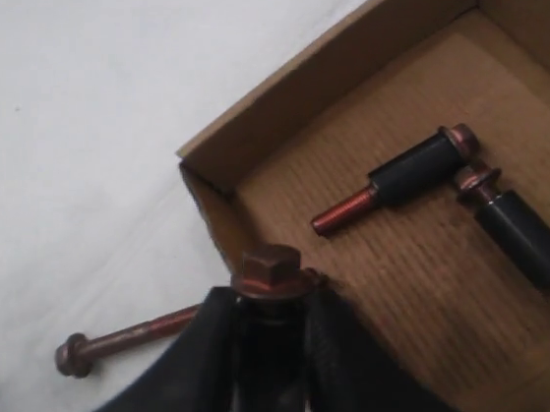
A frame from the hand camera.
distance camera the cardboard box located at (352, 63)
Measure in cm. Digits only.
21.5

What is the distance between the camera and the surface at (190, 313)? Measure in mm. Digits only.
224

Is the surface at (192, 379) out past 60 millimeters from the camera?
yep

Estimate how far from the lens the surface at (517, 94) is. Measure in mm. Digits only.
209

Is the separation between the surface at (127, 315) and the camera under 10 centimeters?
nope

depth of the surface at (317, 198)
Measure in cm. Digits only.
22.3

